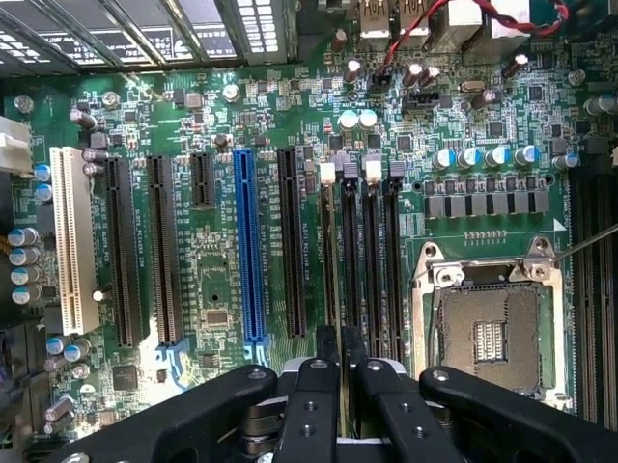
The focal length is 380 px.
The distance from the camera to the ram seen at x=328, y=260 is 19cm.
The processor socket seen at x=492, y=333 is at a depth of 19cm.
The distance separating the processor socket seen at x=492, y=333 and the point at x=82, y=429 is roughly 21cm.
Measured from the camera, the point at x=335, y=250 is 19cm away.
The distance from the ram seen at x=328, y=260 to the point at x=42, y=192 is 14cm.
